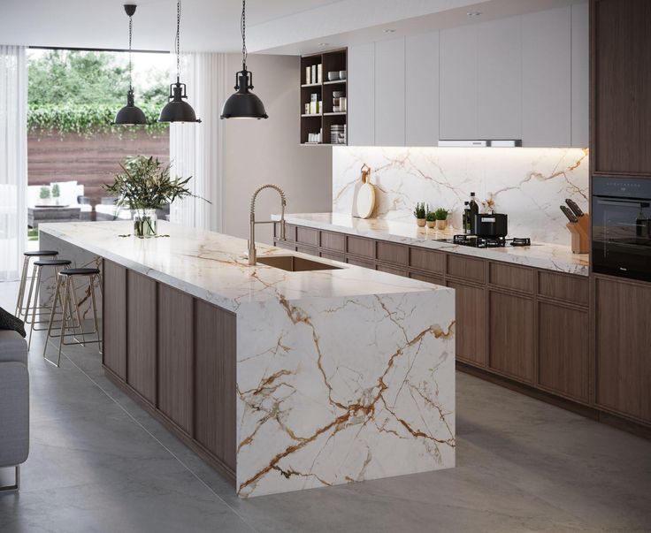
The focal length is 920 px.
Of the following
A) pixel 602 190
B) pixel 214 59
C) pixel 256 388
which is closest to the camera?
pixel 256 388

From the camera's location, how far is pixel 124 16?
25.5 ft

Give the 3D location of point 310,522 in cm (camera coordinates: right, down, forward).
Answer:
(-6, 105, 376)

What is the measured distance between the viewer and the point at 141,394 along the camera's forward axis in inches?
214

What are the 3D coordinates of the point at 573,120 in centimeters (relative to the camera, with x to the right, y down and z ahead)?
(153, -90, 566)

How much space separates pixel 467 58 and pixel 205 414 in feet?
11.3

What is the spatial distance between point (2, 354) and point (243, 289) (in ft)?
3.65

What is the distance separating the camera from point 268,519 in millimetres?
3797

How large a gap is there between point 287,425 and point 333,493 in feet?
1.19

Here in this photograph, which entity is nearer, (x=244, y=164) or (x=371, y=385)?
(x=371, y=385)

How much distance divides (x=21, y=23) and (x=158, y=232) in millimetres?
2794

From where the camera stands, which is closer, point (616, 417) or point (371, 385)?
point (371, 385)

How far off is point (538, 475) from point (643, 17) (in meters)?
2.33

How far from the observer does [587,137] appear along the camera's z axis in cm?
557

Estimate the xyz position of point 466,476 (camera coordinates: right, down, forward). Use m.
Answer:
(0.66, 0.99, 4.31)

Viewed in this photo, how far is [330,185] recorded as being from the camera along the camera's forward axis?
11.1 meters

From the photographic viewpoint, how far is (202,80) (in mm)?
10461

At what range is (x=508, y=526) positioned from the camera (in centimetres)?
372

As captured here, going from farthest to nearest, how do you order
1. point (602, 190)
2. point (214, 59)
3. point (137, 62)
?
point (137, 62), point (214, 59), point (602, 190)

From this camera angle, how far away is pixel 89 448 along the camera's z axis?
4.68 metres

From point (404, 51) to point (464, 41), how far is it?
827 millimetres

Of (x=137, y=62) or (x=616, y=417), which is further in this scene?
(x=137, y=62)

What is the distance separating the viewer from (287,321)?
4.06m
